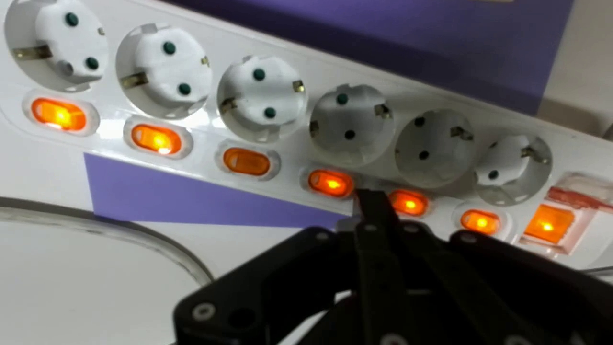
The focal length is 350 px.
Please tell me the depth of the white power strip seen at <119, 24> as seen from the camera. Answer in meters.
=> 0.140
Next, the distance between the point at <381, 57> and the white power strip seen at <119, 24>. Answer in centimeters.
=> 12.3
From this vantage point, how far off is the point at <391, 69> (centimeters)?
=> 19.0
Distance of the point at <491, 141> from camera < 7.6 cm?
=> no
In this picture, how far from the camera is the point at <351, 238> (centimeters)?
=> 12.9
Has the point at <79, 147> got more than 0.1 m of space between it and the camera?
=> yes
